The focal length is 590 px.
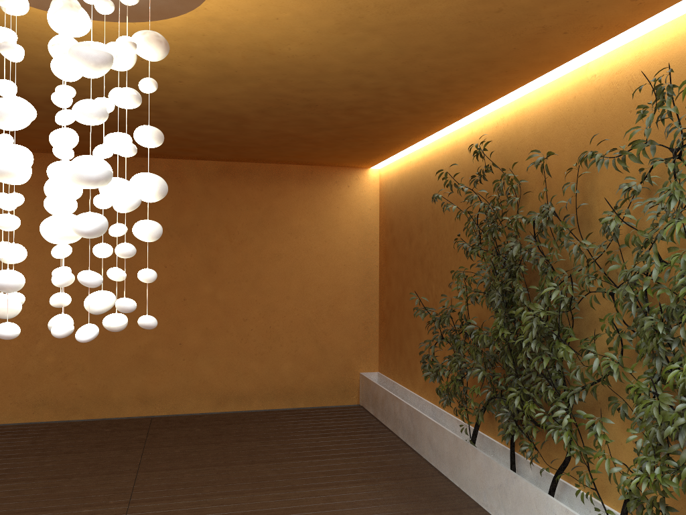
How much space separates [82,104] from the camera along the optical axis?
6.71 ft

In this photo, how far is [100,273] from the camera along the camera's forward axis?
6791mm

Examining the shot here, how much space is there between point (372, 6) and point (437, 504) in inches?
135

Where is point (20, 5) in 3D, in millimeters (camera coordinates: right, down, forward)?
(-1131, -884, 2082)

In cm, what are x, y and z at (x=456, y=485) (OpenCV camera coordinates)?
(91, 182, 476)

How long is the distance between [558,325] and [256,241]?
4514 millimetres

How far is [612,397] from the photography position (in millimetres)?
3163

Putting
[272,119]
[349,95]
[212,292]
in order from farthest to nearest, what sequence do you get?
[212,292] > [272,119] > [349,95]

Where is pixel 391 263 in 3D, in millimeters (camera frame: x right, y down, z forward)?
(583, 76, 7128)

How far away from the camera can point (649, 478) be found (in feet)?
8.70

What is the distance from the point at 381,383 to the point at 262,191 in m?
2.79

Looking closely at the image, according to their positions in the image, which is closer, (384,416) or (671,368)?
(671,368)

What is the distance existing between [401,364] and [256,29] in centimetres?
451

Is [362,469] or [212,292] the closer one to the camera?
[362,469]

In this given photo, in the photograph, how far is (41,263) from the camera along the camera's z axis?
6.64m

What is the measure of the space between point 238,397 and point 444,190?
11.7ft

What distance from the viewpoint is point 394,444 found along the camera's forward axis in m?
5.83

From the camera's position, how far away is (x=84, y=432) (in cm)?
618

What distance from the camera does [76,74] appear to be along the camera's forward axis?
2.23 meters

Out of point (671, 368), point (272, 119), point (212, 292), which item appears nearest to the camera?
point (671, 368)

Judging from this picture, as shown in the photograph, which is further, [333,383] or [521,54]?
[333,383]

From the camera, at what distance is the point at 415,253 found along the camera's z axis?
251 inches

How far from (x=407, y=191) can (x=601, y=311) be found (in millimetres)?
3415
